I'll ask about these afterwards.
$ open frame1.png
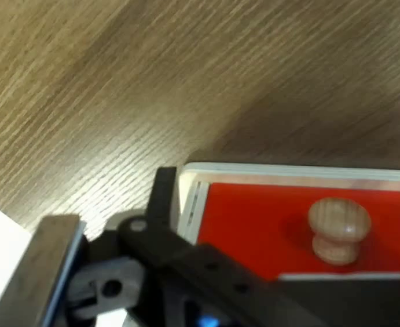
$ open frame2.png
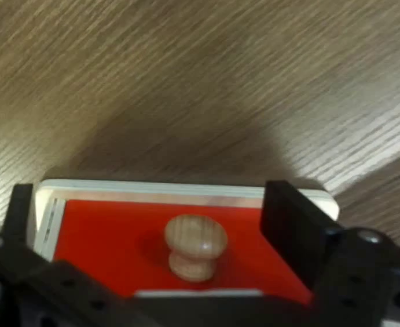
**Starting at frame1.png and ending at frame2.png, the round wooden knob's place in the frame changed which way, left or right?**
Left.

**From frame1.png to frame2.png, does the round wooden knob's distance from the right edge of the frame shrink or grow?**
Grow.

